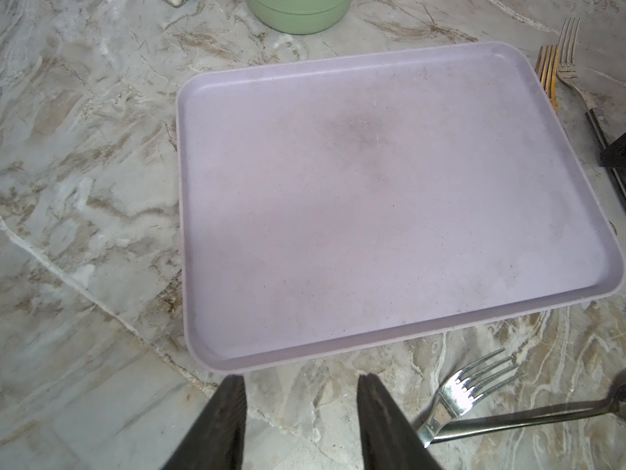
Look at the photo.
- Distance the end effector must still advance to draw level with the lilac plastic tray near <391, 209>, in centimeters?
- Something like 17.6cm.
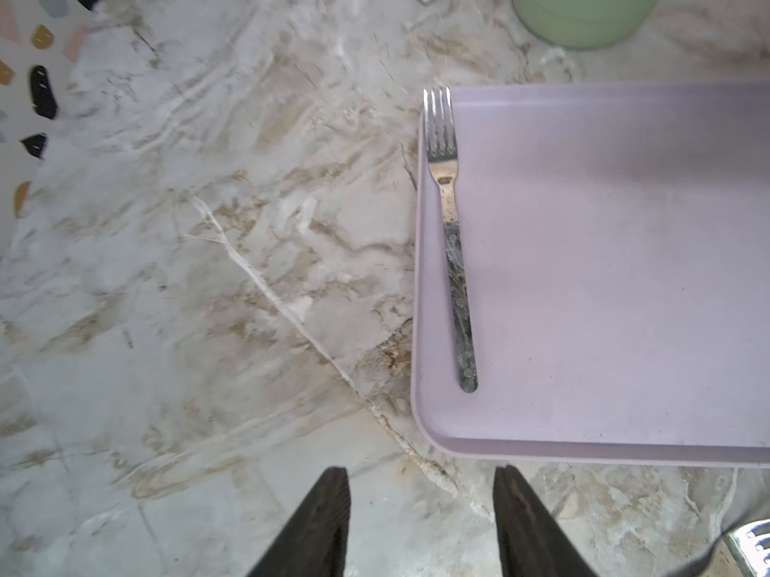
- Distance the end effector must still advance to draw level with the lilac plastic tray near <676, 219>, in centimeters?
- Something like 18.0cm.
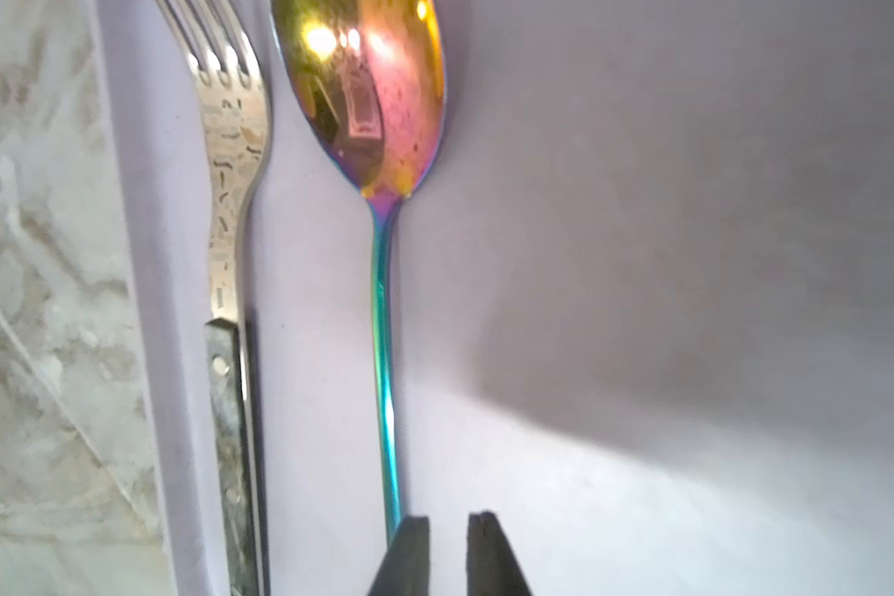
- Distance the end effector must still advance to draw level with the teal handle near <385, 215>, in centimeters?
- Something like 4.0cm.
